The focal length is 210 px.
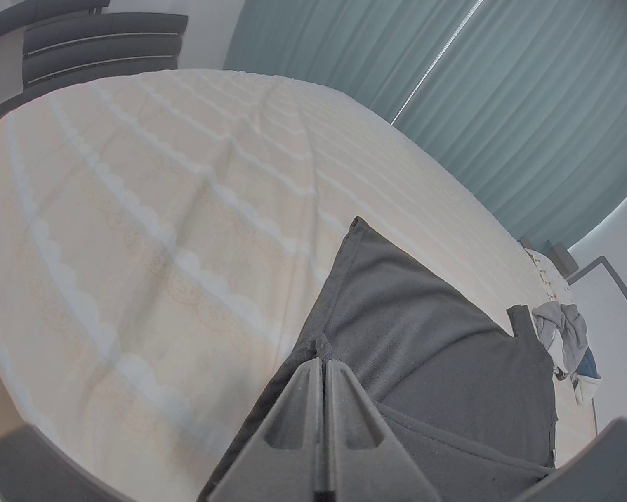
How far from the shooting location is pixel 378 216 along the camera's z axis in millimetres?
305

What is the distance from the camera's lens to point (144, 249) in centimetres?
13.2

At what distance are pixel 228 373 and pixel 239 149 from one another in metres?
0.250

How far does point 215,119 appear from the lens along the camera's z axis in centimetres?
28.5

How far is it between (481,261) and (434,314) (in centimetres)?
32.2

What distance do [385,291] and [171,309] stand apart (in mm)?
185

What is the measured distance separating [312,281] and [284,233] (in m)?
0.055

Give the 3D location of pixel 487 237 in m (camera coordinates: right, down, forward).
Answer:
(0.569, -0.047, 0.573)

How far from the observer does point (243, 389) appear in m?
0.114

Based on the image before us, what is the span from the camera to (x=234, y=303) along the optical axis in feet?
0.477

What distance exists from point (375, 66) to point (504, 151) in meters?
1.031

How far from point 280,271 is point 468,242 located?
0.472 metres

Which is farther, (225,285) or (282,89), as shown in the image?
(282,89)

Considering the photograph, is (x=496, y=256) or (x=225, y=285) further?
(x=496, y=256)

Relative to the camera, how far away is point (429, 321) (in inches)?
8.13

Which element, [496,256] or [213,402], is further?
[496,256]

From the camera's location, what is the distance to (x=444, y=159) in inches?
49.87

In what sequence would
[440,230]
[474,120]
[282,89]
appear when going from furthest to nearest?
[474,120], [282,89], [440,230]

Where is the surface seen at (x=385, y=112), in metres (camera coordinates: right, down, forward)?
(0.489, -0.966, 1.292)

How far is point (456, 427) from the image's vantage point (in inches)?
5.25

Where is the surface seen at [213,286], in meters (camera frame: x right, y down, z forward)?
(-0.072, 0.025, 0.145)

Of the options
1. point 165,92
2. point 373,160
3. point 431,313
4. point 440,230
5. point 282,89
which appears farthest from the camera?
point 282,89

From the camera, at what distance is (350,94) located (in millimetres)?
1330
